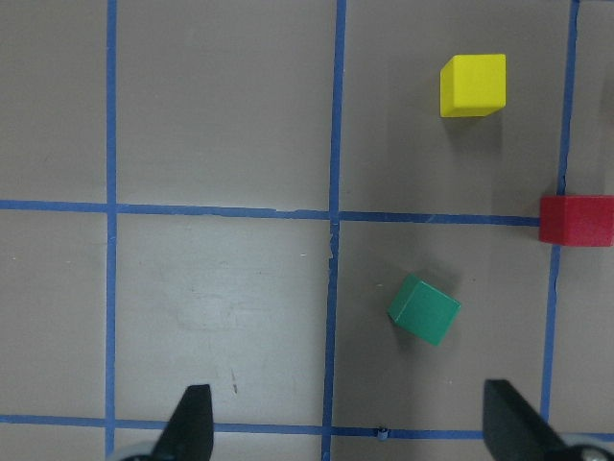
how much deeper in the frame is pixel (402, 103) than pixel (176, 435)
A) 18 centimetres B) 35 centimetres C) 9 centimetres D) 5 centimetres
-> B
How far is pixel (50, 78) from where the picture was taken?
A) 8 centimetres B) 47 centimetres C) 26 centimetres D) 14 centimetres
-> B
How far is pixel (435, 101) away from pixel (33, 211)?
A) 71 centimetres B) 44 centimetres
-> B
